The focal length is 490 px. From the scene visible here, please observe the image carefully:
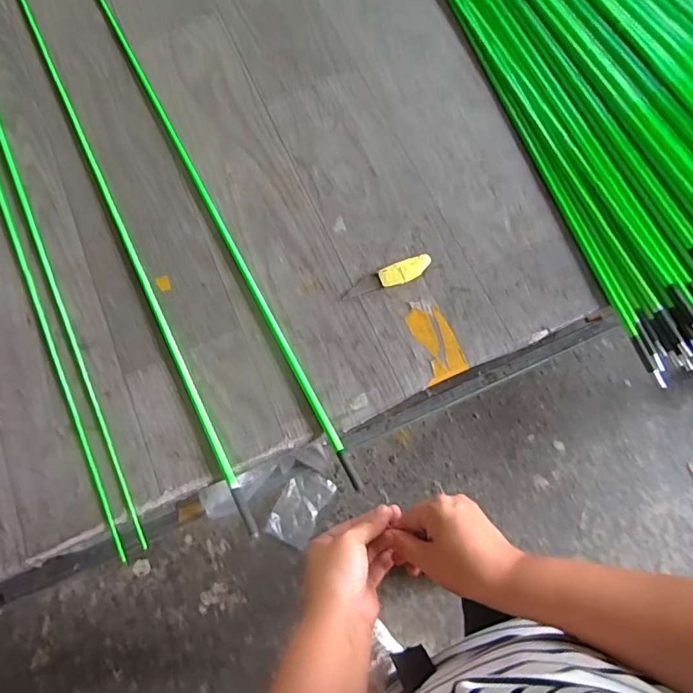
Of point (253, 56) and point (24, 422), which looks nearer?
point (24, 422)

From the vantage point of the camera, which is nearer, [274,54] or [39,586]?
[274,54]

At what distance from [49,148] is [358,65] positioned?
0.379 metres

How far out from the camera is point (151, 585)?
114.5 cm

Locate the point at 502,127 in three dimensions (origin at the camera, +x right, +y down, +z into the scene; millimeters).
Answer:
(185, -261, 576)

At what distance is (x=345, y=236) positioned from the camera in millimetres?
536

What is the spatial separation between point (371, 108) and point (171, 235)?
0.282 meters

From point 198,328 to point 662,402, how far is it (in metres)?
1.193

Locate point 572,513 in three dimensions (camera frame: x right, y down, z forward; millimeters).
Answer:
(540, 399, 1156)

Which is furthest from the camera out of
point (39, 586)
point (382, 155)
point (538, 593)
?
point (39, 586)

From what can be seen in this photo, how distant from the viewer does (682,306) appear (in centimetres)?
48.9

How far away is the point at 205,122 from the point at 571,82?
1.432 ft

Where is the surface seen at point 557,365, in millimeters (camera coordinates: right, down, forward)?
(548, 49, 1257)

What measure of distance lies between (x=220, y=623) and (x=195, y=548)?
0.175 m

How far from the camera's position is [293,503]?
1.174 m

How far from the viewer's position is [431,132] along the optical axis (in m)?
0.580

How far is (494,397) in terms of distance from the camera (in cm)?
124.9

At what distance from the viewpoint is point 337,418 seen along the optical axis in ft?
1.580

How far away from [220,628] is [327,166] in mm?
1056

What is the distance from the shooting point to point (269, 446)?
0.471 metres

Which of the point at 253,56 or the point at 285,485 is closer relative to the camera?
the point at 253,56

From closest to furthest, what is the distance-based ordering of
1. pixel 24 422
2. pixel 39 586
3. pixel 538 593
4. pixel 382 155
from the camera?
pixel 538 593 → pixel 24 422 → pixel 382 155 → pixel 39 586

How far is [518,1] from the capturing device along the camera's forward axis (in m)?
0.607
